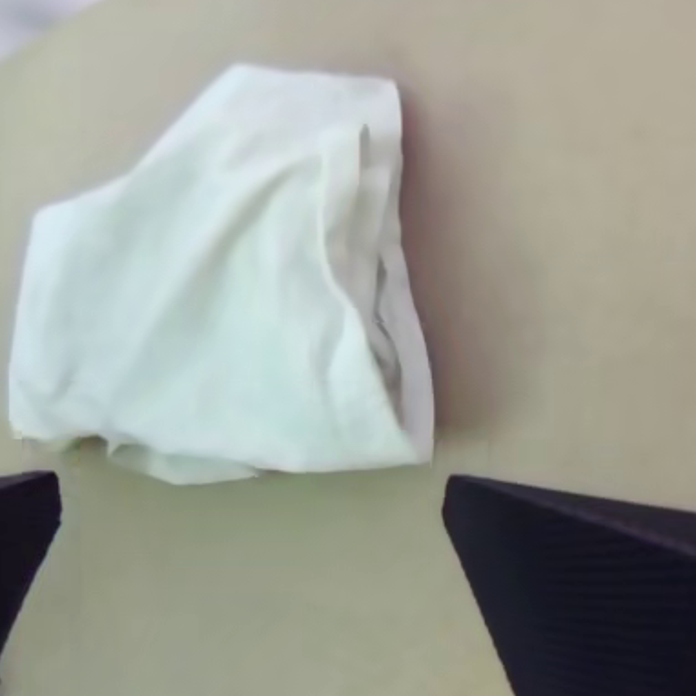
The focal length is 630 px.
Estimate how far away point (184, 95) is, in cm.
43.0
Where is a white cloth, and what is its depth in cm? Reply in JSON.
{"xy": [215, 328], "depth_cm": 29.5}
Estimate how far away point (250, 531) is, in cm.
34.2
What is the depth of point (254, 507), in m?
0.342
